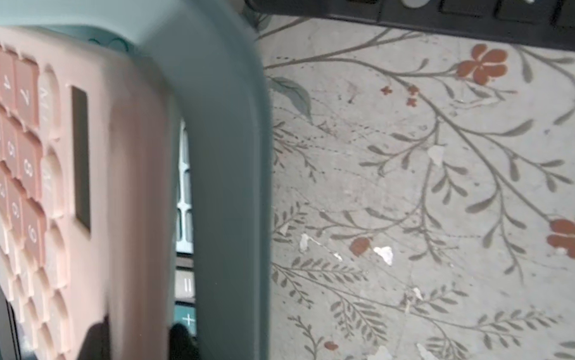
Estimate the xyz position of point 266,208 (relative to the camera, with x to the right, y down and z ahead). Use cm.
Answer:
(-0.4, 0.4, 7.4)

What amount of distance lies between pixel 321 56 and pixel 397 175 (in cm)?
6.2

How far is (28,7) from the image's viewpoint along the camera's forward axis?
0.06 metres

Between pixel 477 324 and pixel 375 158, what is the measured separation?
86 millimetres

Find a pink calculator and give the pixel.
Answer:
[75, 186]

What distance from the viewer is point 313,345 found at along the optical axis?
272mm

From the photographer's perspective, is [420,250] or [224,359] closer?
[224,359]

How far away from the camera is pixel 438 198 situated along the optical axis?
229 millimetres

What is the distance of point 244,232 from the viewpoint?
7.4 cm

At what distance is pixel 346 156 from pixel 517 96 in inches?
2.68

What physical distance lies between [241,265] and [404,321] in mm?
195

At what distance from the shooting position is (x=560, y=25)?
0.18m

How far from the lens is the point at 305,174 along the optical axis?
23.3cm

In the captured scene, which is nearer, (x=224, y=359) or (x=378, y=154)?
(x=224, y=359)

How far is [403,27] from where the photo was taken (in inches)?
6.96

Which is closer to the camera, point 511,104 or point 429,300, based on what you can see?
point 511,104

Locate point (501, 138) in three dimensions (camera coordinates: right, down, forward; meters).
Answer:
(0.083, -0.019, 0.215)

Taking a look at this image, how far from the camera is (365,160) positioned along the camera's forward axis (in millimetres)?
226
